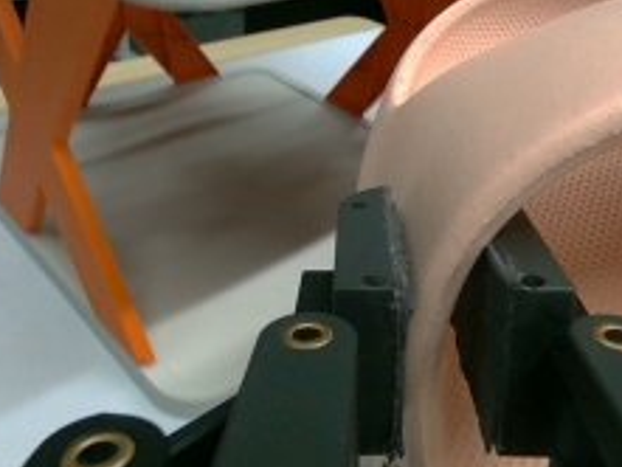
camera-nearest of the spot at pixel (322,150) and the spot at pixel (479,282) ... the spot at pixel (479,282)
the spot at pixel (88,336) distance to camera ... 28 cm
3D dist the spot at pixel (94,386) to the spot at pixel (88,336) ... 3 cm
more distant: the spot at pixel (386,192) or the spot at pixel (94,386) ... the spot at pixel (94,386)
